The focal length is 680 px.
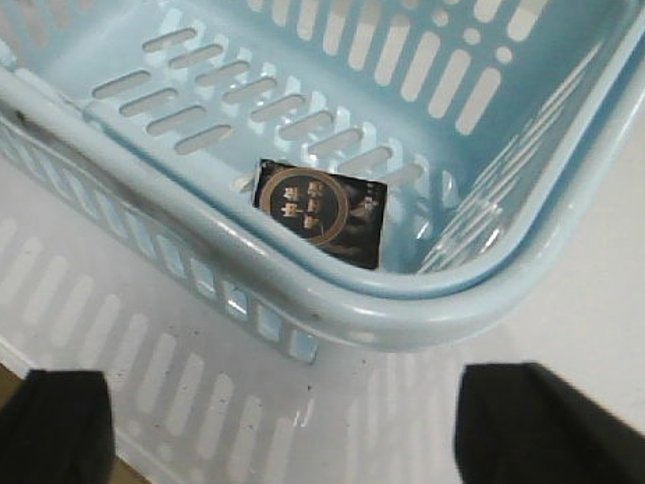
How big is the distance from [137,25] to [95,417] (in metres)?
0.396

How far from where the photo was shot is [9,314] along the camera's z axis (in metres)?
0.360

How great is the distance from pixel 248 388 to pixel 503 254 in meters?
0.199

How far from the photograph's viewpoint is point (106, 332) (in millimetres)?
363

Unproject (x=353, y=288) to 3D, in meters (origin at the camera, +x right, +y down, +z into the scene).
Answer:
(0.008, 0.013, 0.189)

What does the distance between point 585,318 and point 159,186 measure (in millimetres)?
295

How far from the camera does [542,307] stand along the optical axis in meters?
0.405

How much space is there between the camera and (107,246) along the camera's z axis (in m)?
0.384

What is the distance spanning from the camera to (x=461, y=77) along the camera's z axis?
0.380 metres

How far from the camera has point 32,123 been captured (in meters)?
0.206

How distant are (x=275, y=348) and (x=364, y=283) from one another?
186 millimetres

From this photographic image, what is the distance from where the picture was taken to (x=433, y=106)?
0.407m

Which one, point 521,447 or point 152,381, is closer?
point 521,447

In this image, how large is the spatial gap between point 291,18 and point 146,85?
0.100 meters

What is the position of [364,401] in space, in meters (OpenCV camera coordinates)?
(0.022, 0.084, 0.368)

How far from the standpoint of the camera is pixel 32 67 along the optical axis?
39.9 cm

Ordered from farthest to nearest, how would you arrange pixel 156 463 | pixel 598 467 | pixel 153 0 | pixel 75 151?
pixel 153 0
pixel 156 463
pixel 75 151
pixel 598 467

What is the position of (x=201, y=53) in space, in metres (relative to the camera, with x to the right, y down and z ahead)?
(-0.079, -0.123, 0.442)

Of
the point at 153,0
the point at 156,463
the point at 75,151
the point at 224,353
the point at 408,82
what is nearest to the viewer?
the point at 75,151

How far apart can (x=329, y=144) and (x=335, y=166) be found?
0.016m

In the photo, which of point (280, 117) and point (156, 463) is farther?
point (280, 117)

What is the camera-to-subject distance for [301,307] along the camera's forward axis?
0.618 ft

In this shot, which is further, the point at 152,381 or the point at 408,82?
the point at 408,82
